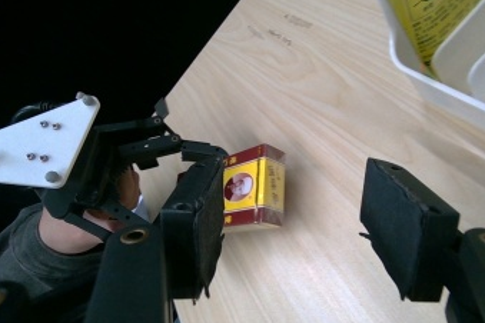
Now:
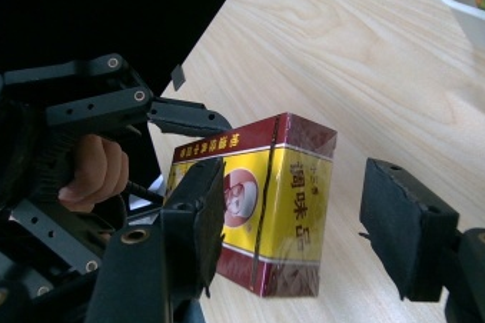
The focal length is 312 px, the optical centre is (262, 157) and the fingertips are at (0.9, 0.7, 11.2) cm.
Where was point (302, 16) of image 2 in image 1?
[280, 61]
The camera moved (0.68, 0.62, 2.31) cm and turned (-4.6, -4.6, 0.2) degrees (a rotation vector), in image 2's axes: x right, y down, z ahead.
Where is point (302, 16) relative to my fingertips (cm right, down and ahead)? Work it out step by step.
Match in image 1: (280, 61)
Lens distortion: small
With the camera's turn undone = (280, 61) rotated by (4.6, 4.6, -0.2) degrees = (306, 32)
Shift in y = 32 - 16 = 16 px
Pixels from centre = 32 - 157 = -125 px
Depth = (focal length * move down - pixels from centre * move ahead) / shift = (312 * 0.62 - (-125) * 2.31) / 16 = (193.44 - (-288.75)) / 16 = 482.19 / 16 = 30.1 cm
Right of the camera = (x - centre x) * depth / focal length = (302 - 262) * 30.1 / 312 = 3.9 cm
Down from the camera = (y - centre y) * depth / focal length = (16 - 157) * 30.1 / 312 = -13.6 cm
From the fingertips = (right, down, depth) - fingertips = (3.9, -13.6, 30.1) - (0.9, 0.7, 11.2) = (3.0, -14.3, 18.9) cm
Would closing now pinch that exact spot? no
